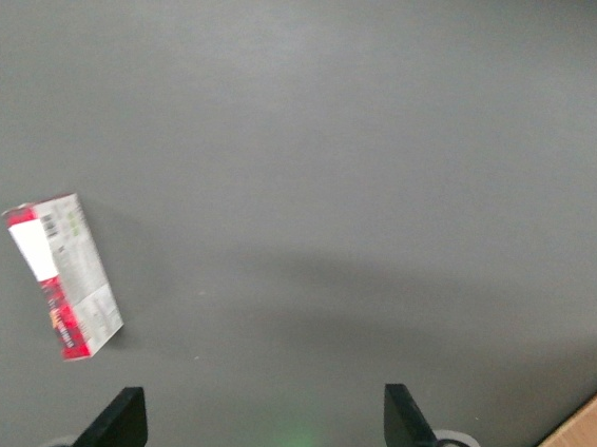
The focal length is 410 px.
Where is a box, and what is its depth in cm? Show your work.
Pixel: (51, 234)
Edges: (39, 202), (94, 353)
Size in pixels = √((94 - 39)² + (353 - 202)²) = 161 px
Actual size ≈ 21.2 cm
Depth = focal length · actual size / size in pixels = 410 · 21.2 / 161 = 54.0 cm
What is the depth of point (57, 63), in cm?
53.9
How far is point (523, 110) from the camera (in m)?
0.530
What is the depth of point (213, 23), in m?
0.516
